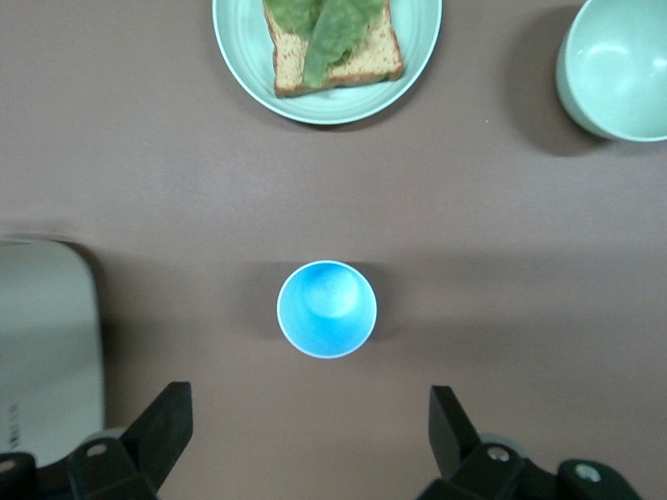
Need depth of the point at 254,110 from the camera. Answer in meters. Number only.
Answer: 0.382
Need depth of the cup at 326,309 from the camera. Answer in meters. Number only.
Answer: 0.396
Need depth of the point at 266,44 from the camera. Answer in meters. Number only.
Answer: 0.372
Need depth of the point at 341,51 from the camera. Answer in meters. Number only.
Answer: 0.337
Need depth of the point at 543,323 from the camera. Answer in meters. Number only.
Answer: 0.393
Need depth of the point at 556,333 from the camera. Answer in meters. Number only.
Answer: 0.393
